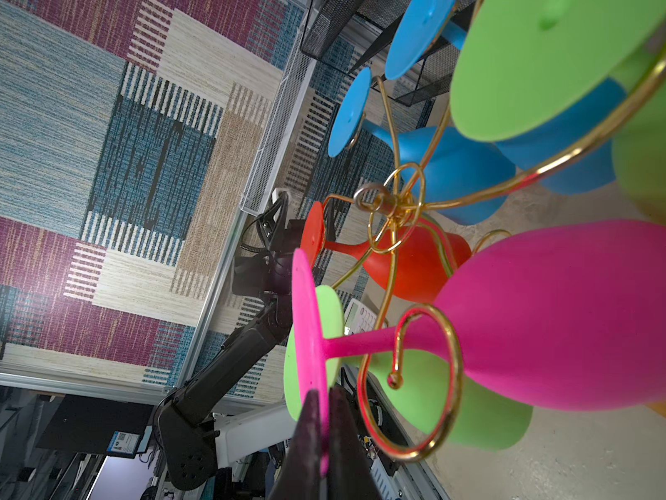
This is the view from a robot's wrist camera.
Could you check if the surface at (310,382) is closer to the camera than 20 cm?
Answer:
Yep
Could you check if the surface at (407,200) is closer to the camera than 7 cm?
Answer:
Nope
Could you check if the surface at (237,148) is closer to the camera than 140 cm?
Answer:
Yep
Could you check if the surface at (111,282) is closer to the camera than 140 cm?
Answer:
Yep
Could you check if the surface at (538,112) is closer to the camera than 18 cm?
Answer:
Yep
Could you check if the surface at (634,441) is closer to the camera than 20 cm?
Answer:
Nope
